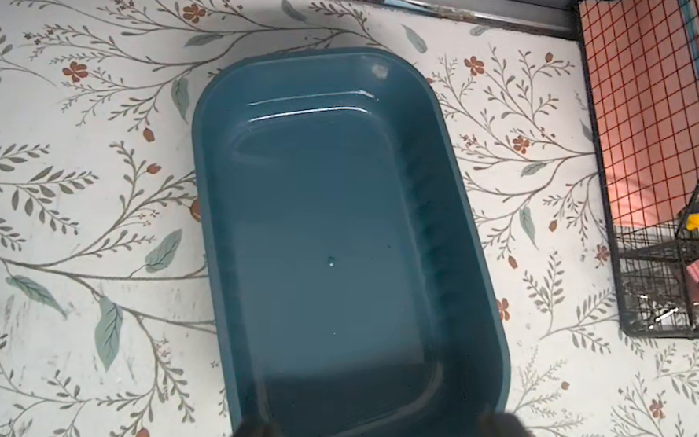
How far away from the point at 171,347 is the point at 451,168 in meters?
0.208

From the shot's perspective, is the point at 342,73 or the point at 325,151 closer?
the point at 342,73

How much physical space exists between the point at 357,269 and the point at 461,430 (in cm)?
11.6

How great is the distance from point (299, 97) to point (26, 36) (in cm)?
19.4

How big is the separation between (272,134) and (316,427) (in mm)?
187

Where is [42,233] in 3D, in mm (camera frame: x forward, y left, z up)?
(346, 192, -6)

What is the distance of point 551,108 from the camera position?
46.0 cm

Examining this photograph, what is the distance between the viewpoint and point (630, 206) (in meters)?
0.419

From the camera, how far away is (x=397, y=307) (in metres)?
0.385

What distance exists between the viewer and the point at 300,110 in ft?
1.293

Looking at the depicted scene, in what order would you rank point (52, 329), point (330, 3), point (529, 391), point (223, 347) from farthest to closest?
point (330, 3), point (529, 391), point (52, 329), point (223, 347)

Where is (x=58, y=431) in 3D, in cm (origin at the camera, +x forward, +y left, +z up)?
(32.8, 16.5, -11.1)

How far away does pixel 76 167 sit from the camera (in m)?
0.359

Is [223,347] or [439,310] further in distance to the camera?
[439,310]

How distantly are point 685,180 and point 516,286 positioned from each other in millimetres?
140

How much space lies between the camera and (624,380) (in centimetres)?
41.8

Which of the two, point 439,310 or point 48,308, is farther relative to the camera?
point 439,310

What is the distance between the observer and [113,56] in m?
0.379

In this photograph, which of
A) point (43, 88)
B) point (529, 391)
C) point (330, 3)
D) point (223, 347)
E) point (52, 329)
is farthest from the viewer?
point (330, 3)

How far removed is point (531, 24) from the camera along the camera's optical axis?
499 millimetres

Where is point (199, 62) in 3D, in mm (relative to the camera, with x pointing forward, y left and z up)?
(393, 112, 112)

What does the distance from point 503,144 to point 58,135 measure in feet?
1.101

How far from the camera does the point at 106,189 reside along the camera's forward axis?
360mm
